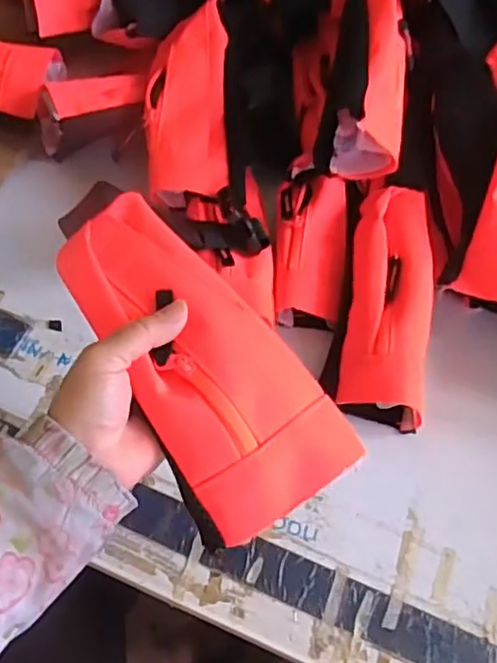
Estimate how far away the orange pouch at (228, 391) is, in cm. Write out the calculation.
Edge pixels: (86, 222), (296, 509)
Real size ≈ 21.8 cm
Apparent size = √((296 − 86)² + (509 − 222)²) = 356 px
Focal length ≈ 620 px
Distance = focal length × real size / apparent size = 620 × 21.8 / 356 = 38.0 cm
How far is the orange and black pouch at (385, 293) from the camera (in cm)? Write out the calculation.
Edge pixels: (399, 186), (378, 411)
Real size ≈ 20.5 cm
Apparent size = √((399 − 378)² + (411 − 186)²) = 226 px
Distance = focal length × real size / apparent size = 620 × 20.5 / 226 = 56.2 cm
